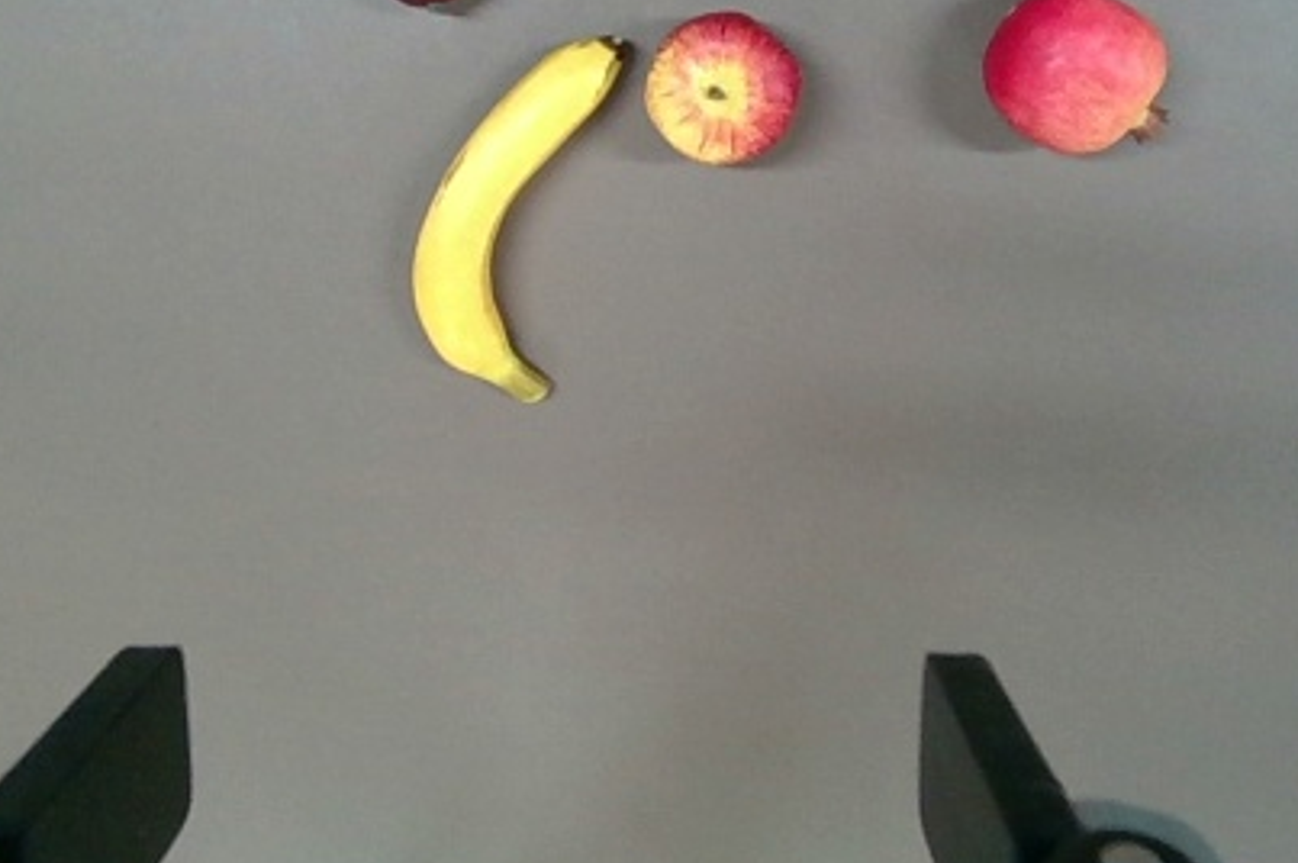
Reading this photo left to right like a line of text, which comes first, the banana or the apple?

The banana

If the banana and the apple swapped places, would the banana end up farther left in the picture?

No

